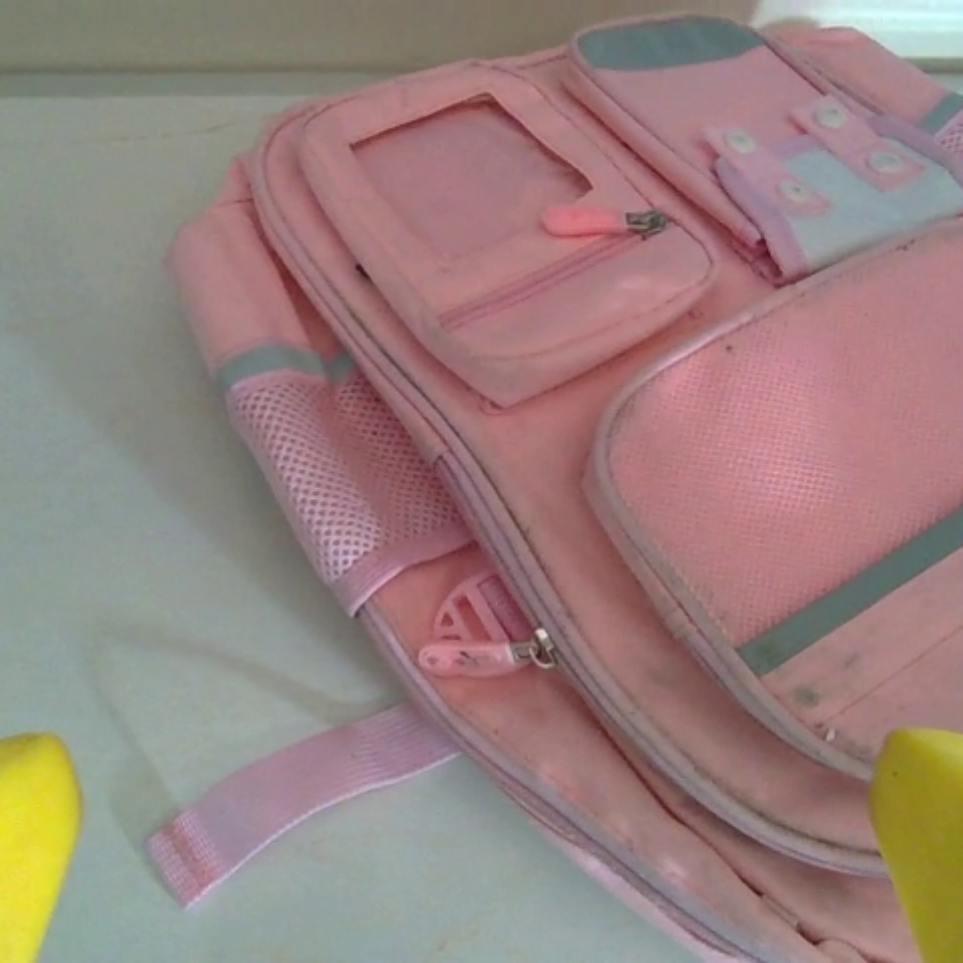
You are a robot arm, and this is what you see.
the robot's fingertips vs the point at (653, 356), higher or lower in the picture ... Lower.
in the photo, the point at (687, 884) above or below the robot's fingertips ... Below.
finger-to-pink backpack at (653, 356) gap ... 20.0 centimetres.
